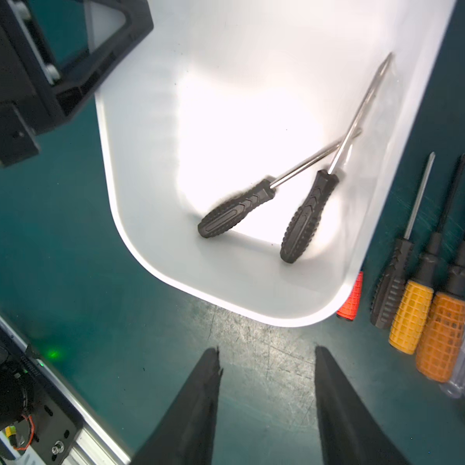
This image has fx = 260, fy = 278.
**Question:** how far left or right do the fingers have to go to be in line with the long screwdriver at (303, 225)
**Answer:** 1.1 inches to the right or so.

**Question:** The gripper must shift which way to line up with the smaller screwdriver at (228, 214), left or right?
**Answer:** Left, no doubt.

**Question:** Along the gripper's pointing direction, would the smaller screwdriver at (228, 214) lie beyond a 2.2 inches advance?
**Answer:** Yes

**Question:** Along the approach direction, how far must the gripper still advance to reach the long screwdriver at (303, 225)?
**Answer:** 4.6 inches from the fingertips.

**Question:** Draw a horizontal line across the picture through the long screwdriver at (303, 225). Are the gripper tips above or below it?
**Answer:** In the picture, the gripper tips are below the long screwdriver at (303, 225).

